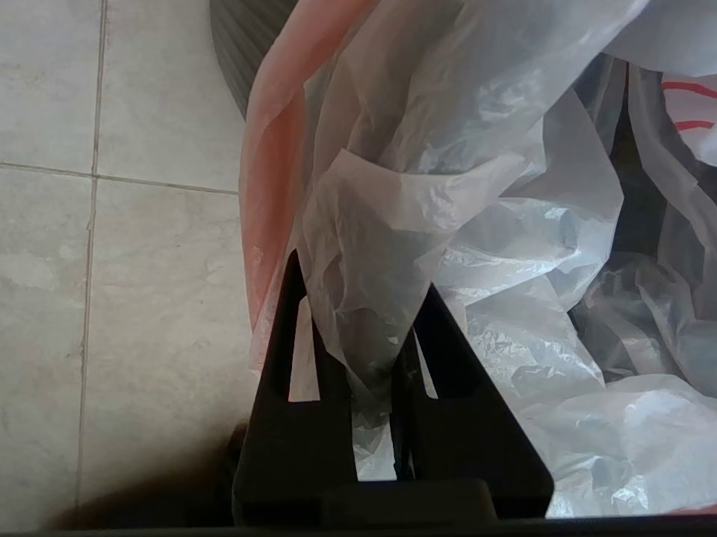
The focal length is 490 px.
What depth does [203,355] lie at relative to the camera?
471 millimetres

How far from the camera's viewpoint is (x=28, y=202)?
318 mm

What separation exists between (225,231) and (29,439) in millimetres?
307

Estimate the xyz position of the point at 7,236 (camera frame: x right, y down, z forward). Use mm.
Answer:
(-255, -23, 326)

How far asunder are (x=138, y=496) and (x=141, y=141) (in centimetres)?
46.5

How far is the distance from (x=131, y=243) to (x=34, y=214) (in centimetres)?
7.0

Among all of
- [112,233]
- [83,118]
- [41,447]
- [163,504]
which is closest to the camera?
[83,118]

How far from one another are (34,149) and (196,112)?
10.9 centimetres

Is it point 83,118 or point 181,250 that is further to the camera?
point 181,250

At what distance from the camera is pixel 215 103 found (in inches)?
12.92

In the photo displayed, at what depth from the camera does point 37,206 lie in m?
0.32

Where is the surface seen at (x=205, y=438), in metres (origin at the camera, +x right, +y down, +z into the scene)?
(-0.183, 0.201, 0.553)

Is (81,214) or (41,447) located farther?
(41,447)

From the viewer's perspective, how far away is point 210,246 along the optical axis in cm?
39.7

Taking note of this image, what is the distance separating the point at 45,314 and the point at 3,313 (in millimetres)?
30

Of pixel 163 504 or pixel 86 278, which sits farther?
pixel 163 504

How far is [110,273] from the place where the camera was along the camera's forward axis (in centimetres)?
37.6

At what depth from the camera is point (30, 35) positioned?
26.4cm

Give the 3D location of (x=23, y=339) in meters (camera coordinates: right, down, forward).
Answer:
(-0.285, 0.061, 0.382)

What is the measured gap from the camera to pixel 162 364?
1.501 ft

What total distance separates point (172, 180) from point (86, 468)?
1.216ft

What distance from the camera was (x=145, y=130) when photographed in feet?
1.05

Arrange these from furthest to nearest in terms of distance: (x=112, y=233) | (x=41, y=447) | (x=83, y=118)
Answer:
1. (x=41, y=447)
2. (x=112, y=233)
3. (x=83, y=118)
